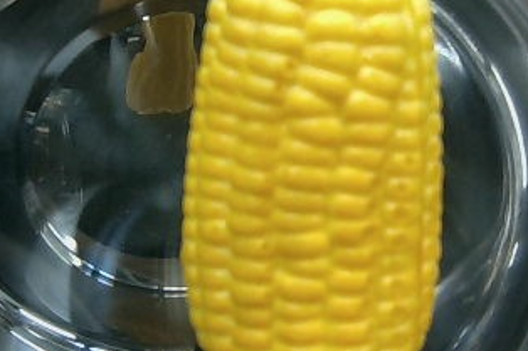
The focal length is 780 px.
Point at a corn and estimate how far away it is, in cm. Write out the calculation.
Position in the image: (311, 200)
Endpoints: (192, 128), (440, 136)
Size in pixels = sqrt((440 - 192)^2 + (136 - 128)^2) = 248 px
True size: about 4.4 cm
Distance = focal length * true size / size in pixels = 780 * 4.4 / 248 = 13.8 cm
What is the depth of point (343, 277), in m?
0.136
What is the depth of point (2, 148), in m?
0.302
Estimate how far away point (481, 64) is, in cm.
24.2
